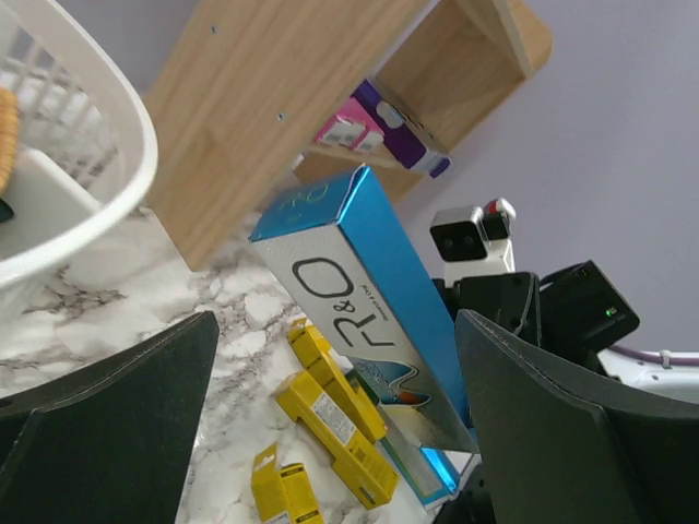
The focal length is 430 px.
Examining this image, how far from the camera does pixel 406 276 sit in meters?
0.197

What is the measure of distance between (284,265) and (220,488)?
0.272 m

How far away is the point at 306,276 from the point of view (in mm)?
189

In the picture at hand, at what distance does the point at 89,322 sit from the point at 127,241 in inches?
4.59

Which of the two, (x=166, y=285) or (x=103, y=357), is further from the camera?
(x=166, y=285)

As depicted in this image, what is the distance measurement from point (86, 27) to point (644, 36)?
83.1 cm

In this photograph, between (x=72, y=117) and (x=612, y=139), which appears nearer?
(x=72, y=117)

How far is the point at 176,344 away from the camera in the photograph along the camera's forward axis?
117 mm

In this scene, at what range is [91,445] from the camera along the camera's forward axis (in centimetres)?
7.8

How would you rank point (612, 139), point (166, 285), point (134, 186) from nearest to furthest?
point (134, 186) → point (166, 285) → point (612, 139)

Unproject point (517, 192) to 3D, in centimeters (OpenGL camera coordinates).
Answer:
(30.5, 13.8, -78.8)

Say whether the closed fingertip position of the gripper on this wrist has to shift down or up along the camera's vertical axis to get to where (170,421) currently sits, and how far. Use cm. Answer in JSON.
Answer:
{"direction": "down", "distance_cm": 2.2}

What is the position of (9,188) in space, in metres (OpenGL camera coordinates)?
(-0.259, 0.060, -0.319)

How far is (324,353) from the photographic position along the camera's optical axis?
0.519m

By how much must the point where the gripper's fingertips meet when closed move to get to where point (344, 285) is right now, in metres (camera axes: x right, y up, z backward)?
(0.003, 0.011, -0.036)

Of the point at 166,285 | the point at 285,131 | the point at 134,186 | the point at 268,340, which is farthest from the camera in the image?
the point at 268,340

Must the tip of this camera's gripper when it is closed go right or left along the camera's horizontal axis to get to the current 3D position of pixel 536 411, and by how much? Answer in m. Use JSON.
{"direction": "right", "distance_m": 0.043}

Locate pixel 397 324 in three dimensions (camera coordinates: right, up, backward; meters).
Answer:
(0.020, -0.026, -0.194)

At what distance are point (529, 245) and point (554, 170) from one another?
138 mm

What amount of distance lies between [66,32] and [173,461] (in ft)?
1.286

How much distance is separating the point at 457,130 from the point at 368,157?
25.4 cm

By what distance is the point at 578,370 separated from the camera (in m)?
0.092

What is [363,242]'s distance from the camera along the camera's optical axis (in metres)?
0.171

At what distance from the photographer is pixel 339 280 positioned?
18.3 cm

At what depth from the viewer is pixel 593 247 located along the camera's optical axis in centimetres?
74.2

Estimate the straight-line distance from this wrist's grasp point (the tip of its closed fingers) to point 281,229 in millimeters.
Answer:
48

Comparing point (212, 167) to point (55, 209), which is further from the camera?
point (212, 167)
